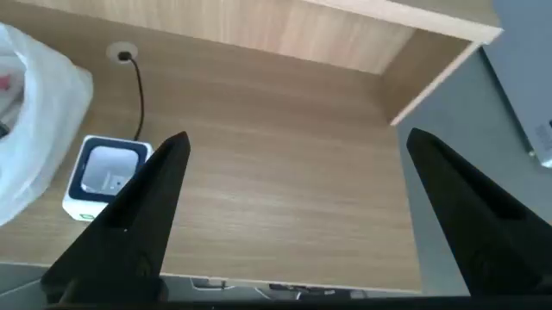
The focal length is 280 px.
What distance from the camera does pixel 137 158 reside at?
427mm

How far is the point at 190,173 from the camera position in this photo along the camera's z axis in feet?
1.55

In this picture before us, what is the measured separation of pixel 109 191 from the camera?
15.29 inches

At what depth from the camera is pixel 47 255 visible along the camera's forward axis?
1.218 ft

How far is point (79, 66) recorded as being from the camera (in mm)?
505

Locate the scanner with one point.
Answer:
(109, 176)
